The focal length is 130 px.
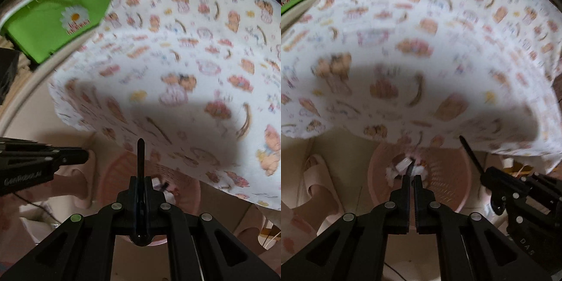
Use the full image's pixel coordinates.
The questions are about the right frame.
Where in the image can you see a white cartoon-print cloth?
(411, 75)

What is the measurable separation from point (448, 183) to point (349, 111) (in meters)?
0.33

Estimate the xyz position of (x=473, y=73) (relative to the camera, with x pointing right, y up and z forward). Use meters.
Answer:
(0.049, 0.062, 0.106)

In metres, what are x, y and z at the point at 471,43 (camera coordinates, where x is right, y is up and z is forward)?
(0.066, 0.121, 0.126)

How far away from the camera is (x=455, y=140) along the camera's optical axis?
22.3 cm

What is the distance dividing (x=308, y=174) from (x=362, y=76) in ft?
1.48

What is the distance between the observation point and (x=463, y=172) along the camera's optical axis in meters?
0.32

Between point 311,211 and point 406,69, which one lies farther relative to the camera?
point 311,211

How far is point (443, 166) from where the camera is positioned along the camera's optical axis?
419 millimetres

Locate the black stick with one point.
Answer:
(470, 153)

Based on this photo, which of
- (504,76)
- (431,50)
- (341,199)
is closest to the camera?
(431,50)

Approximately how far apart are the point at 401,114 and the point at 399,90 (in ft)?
0.16

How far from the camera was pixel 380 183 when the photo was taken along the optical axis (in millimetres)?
327

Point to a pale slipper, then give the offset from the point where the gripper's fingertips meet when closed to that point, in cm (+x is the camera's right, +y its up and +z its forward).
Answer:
(318, 181), offset (-32.6, -9.8, 19.6)

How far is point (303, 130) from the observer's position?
187 millimetres

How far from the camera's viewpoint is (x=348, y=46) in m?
0.08

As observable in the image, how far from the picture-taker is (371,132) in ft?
0.62

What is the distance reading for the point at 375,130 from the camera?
189 millimetres

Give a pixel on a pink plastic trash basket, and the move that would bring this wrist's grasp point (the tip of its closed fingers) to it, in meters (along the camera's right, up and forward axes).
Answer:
[445,173], offset (0.088, -0.064, 0.279)

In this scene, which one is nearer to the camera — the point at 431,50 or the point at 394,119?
the point at 431,50

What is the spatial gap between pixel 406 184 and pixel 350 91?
0.09 m
